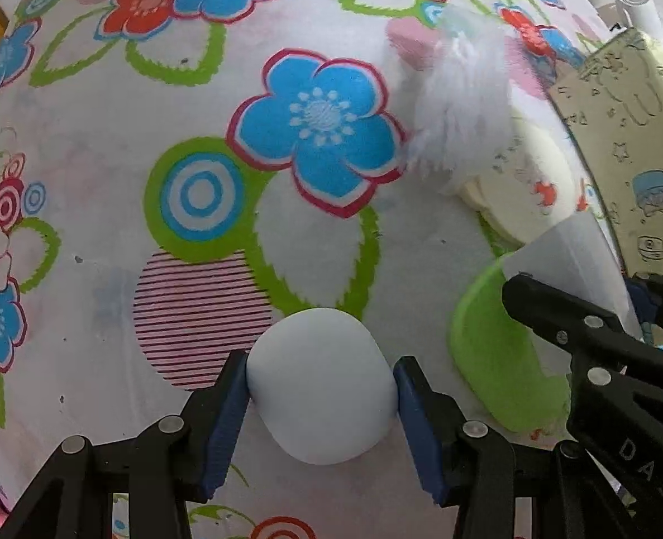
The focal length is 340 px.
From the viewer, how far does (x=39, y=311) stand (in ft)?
0.366

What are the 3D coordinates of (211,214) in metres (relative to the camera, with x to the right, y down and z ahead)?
(-0.049, -0.023, 0.135)

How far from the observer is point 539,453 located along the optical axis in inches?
2.64

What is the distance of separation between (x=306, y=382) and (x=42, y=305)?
12.3cm

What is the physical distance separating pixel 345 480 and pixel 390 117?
0.562ft

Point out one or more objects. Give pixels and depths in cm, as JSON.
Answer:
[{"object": "flowered tablecloth", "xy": [121, 133], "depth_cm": 13.1}, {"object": "cylinder", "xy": [567, 262], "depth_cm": 10.1}]

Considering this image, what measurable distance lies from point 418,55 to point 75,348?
0.236 meters

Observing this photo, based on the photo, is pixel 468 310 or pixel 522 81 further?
pixel 522 81

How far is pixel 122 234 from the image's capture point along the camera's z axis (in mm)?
125

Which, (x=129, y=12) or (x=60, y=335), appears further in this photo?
(x=129, y=12)

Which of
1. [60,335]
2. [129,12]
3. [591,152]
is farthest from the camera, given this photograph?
[591,152]

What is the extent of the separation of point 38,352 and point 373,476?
0.528ft

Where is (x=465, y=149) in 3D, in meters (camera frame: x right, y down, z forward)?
(0.052, -0.046, 0.120)

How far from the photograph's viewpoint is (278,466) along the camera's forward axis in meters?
0.124

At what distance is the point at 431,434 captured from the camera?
3.04 inches

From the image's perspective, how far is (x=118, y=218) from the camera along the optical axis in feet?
0.413

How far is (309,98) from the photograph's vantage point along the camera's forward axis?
15.2 cm

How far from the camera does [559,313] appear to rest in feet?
0.325
